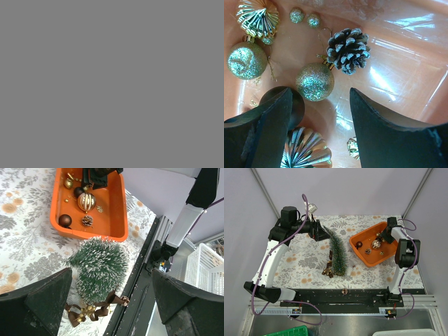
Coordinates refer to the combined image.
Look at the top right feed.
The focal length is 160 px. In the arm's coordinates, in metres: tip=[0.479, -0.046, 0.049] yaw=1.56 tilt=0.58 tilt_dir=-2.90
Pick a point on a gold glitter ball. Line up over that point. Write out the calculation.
Gold glitter ball: pixel (315, 82)
Going straight down, the gripper lands at: (319, 93)
Offset right in the picture ≈ -0.002 m
Offset up in the picture ≈ 0.015 m
Picture right, in the arm's axes = (cos(yaw), sin(yaw)) = (cos(1.56), sin(1.56)) = (0.011, 1.000)
Picture up, in the arm's axes = (-sin(yaw), cos(yaw)) = (-1.000, 0.011)
Move = offset right * picture right + offset up * picture up = -0.002 * (0.011, 1.000) + 0.015 * (-1.000, 0.011) = (-0.015, -0.002) m
New position = tip + move = (0.479, -0.046) + (-0.015, -0.002) = (0.464, -0.048) m
Distance to move = sqrt((-0.015)^2 + (-0.002)^2) = 0.015 m
Already lined up (within 0.02 m)? 0.015 < 0.02, so yes
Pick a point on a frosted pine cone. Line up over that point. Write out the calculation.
Frosted pine cone: pixel (347, 50)
Going straight down, the gripper lands at: (319, 93)
Offset right in the picture ≈ 0.025 m
Offset up in the picture ≈ 0.041 m
Picture right, in the arm's axes = (cos(yaw), sin(yaw)) = (cos(1.56), sin(1.56)) = (0.011, 1.000)
Picture up, in the arm's axes = (-sin(yaw), cos(yaw)) = (-1.000, 0.011)
Move = offset right * picture right + offset up * picture up = 0.025 * (0.011, 1.000) + 0.041 * (-1.000, 0.011) = (-0.041, 0.025) m
New position = tip + move = (0.479, -0.046) + (-0.041, 0.025) = (0.438, -0.021) m
Distance to move = sqrt((-0.041)^2 + 0.025^2) = 0.048 m
Already lined up (within 0.02 m)? 0.048 >= 0.02, so no
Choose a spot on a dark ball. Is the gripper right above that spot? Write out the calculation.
Dark ball: pixel (298, 104)
Going straight down, the gripper lands at: (319, 93)
Offset right in the picture ≈ -0.022 m
Offset up in the picture ≈ -0.012 m
Picture right, in the arm's axes = (cos(yaw), sin(yaw)) = (cos(1.56), sin(1.56)) = (0.011, 1.000)
Picture up, in the arm's axes = (-sin(yaw), cos(yaw)) = (-1.000, 0.011)
Move = offset right * picture right + offset up * picture up = -0.022 * (0.011, 1.000) + (-0.012) * (-1.000, 0.011) = (0.012, -0.022) m
New position = tip + move = (0.479, -0.046) + (0.012, -0.022) = (0.491, -0.068) m
Distance to move = sqrt(0.012^2 + (-0.022)^2) = 0.025 m
Lined up (within 0.02 m)? 0.025 >= 0.02, so no
